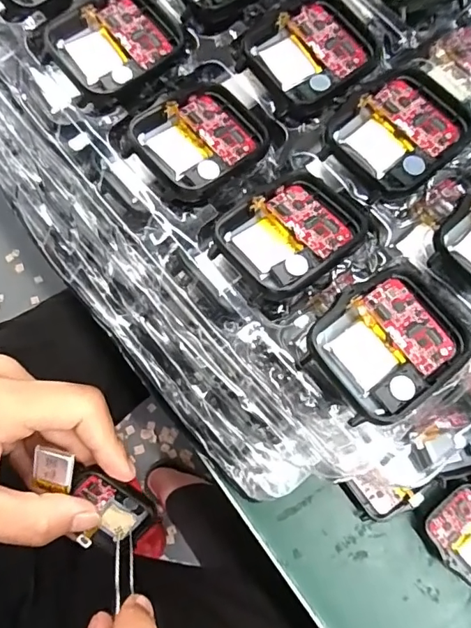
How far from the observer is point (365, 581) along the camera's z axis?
0.828 feet

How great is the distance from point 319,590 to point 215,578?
11.37 inches

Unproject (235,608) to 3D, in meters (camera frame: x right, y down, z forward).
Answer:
(-0.002, 0.285, 0.468)

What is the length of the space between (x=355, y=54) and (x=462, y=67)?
1.78 inches

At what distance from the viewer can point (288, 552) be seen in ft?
0.834

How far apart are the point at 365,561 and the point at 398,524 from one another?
0.026 metres

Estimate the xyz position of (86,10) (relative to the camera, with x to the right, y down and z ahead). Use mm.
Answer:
(-55, -110, 175)

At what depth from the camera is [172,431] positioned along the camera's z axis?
0.950m

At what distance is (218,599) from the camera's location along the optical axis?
47.3 cm

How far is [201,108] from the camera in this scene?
0.581ft

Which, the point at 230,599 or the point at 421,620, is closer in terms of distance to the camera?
the point at 421,620

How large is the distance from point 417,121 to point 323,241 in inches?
2.15

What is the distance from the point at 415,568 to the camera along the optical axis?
0.255m

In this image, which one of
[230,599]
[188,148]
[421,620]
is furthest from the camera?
[230,599]

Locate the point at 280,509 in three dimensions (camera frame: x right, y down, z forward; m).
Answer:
(0.023, 0.103, 0.258)

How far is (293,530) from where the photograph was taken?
25.7 cm

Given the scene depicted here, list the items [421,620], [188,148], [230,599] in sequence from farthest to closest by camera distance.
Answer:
[230,599] → [421,620] → [188,148]

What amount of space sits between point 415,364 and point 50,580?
302mm

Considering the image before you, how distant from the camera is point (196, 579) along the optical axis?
496 millimetres

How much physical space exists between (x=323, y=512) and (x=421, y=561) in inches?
2.16

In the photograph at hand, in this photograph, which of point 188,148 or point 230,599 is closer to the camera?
point 188,148

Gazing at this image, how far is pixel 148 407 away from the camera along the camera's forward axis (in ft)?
3.133
